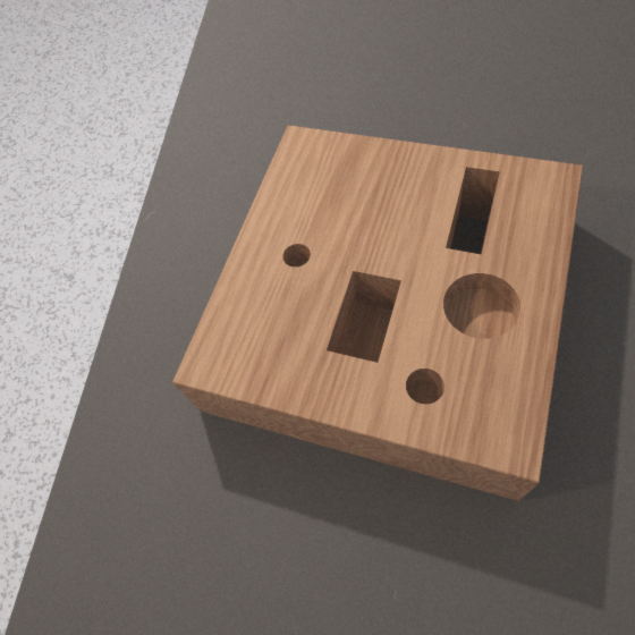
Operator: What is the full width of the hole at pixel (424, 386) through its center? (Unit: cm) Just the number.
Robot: 1.7
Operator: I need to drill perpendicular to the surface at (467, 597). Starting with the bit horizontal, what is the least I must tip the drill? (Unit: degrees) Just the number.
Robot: 90
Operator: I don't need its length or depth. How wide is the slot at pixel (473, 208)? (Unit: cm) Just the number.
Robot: 1.8
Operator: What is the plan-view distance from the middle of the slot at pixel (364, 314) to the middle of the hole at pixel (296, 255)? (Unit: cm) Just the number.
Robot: 5.2
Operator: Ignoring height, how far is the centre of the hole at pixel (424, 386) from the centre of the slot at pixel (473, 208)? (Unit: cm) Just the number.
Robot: 10.4
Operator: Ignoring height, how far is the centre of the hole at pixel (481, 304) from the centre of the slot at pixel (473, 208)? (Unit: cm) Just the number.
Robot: 5.9
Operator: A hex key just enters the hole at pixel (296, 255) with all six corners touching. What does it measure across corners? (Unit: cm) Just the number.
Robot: 1.5
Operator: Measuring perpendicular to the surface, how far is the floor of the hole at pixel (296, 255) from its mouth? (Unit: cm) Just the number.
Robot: 1.6
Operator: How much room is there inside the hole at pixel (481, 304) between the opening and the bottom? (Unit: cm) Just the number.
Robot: 1.5
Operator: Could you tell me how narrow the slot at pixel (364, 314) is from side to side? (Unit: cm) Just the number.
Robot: 2.6
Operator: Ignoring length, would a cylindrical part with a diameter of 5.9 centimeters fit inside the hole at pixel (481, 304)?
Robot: no
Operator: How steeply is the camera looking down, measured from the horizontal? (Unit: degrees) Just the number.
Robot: 61
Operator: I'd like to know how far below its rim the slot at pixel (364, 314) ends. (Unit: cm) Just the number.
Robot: 3.4
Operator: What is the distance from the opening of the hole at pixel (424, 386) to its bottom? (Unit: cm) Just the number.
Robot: 1.6
